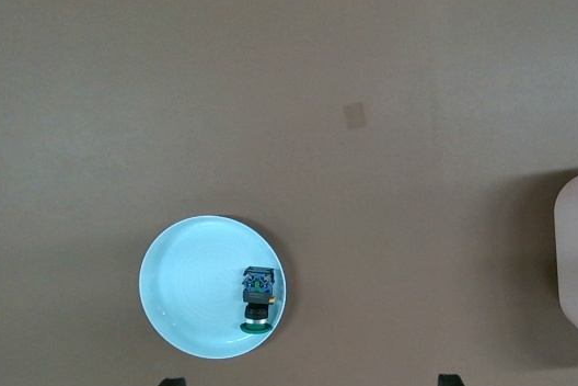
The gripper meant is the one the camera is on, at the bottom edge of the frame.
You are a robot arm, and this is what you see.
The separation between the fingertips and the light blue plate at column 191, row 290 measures 16.8 inches.
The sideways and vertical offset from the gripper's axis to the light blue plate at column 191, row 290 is 7.3 inches left and 2.3 inches down.
